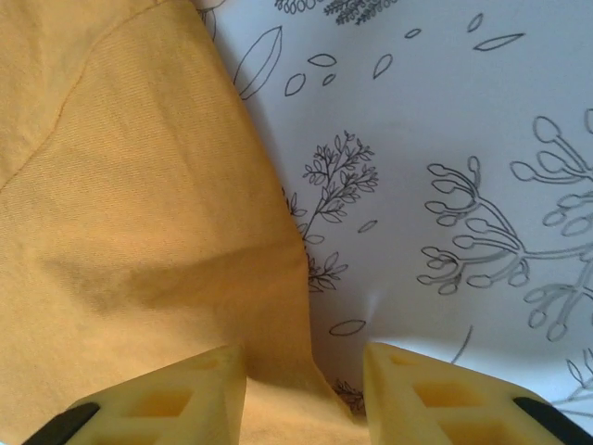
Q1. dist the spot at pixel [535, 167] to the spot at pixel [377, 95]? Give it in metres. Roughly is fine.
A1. roughly 0.04 m

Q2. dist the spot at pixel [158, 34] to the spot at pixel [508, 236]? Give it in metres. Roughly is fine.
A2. roughly 0.10 m

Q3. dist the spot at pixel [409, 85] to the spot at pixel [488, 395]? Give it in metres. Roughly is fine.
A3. roughly 0.07 m

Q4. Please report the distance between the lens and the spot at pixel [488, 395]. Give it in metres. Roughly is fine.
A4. roughly 0.06 m

